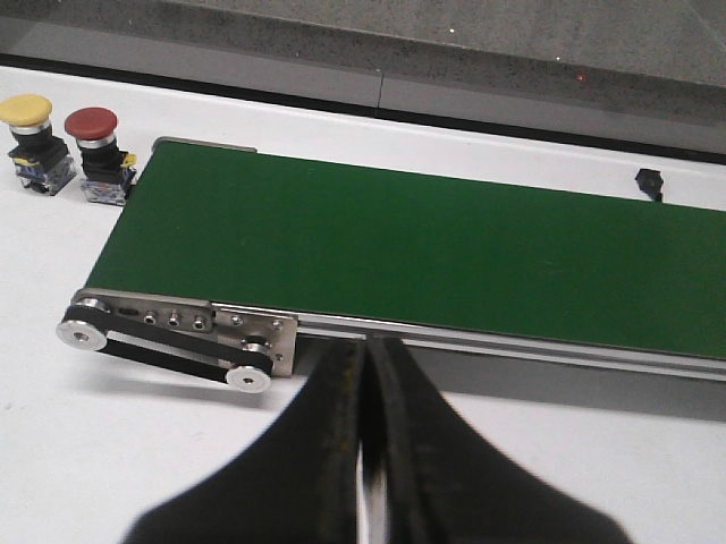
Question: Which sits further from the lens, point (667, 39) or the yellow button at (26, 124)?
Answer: point (667, 39)

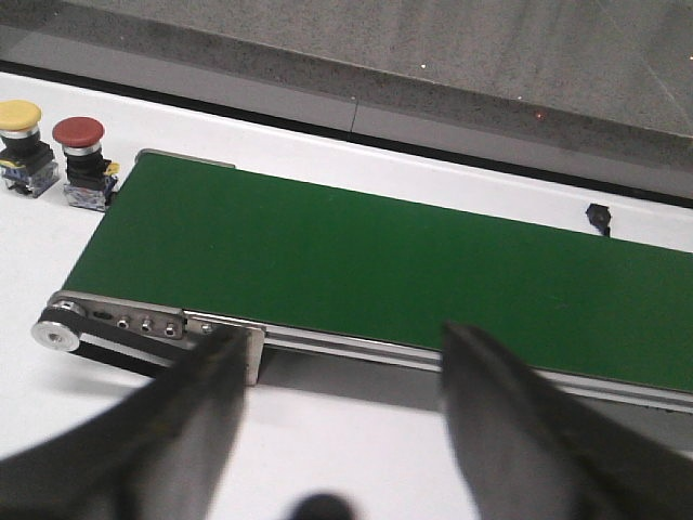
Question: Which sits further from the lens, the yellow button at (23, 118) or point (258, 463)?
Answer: yellow button at (23, 118)

